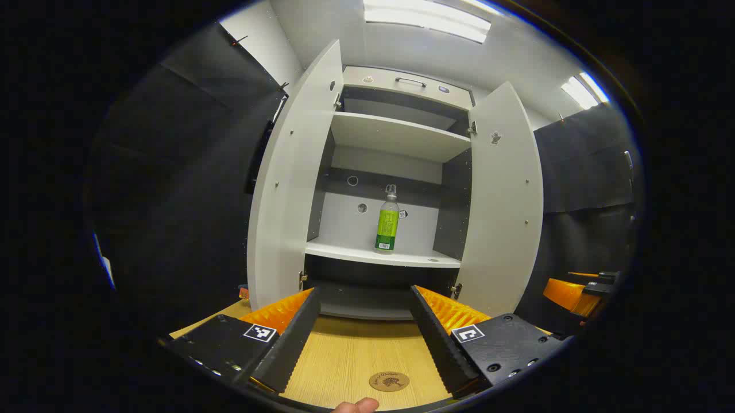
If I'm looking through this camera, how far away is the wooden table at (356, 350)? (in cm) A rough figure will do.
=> 39 centimeters.
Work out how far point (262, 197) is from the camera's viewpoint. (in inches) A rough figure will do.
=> 7 inches.
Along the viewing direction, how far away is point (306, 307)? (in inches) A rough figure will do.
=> 4 inches.
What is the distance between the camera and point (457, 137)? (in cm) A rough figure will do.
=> 50 centimeters.
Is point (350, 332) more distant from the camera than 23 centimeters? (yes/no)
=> Yes.
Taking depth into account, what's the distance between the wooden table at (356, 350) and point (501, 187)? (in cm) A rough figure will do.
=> 63 centimeters.
